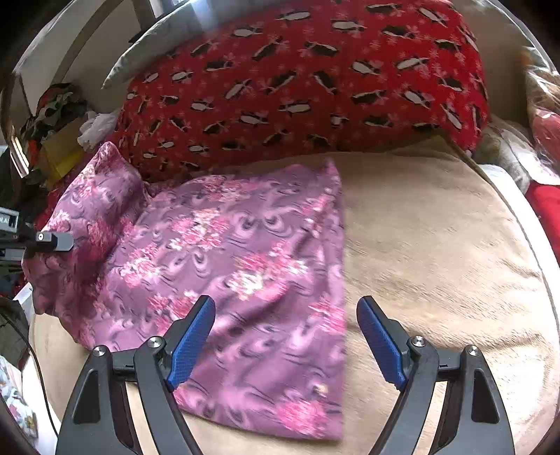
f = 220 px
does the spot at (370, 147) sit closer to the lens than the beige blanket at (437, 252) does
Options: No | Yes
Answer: No
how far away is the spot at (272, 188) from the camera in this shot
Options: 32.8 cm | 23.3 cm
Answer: 23.3 cm
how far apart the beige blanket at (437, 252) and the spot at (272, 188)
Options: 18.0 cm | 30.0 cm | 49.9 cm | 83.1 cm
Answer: 18.0 cm
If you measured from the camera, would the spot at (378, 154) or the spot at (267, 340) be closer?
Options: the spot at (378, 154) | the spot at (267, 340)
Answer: the spot at (267, 340)
